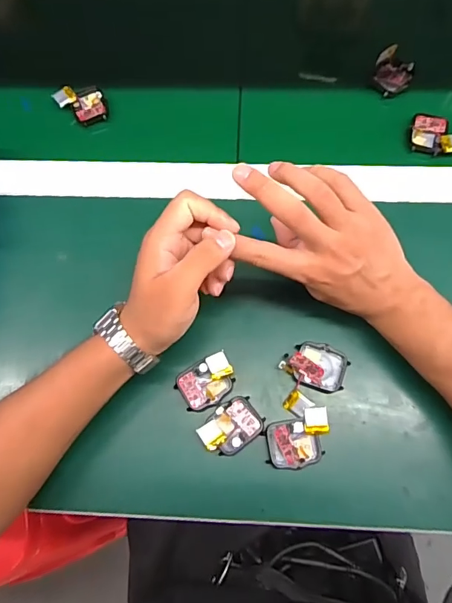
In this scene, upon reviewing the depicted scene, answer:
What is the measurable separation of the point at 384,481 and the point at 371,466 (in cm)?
1.5

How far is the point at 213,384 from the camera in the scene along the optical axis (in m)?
0.387

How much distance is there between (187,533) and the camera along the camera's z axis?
1.569 ft

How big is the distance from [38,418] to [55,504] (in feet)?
0.307

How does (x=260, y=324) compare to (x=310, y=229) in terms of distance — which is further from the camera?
(x=260, y=324)

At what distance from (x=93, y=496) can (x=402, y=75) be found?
0.512 meters

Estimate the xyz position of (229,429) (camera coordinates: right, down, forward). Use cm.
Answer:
(0.3, 11.0, 37.6)

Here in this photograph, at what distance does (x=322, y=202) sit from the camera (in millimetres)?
305

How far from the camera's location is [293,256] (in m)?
0.319

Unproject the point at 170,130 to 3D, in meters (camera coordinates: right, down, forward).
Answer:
(-0.063, -0.196, 0.501)

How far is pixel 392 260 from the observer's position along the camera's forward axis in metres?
0.342

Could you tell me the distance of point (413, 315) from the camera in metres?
0.336

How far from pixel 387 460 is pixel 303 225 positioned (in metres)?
0.213

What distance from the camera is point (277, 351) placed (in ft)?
1.319

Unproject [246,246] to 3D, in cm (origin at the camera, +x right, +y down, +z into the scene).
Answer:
(1.5, -4.0, 31.8)

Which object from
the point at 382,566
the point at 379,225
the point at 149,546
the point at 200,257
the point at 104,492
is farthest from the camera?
the point at 149,546

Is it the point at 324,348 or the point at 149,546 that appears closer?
the point at 324,348

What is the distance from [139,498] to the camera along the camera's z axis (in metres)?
0.387

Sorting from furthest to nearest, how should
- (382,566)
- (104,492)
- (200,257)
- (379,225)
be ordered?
1. (382,566)
2. (104,492)
3. (379,225)
4. (200,257)

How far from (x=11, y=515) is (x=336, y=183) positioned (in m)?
0.359

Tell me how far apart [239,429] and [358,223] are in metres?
0.193

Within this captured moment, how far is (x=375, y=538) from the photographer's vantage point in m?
0.449

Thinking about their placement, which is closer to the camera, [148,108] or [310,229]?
[310,229]
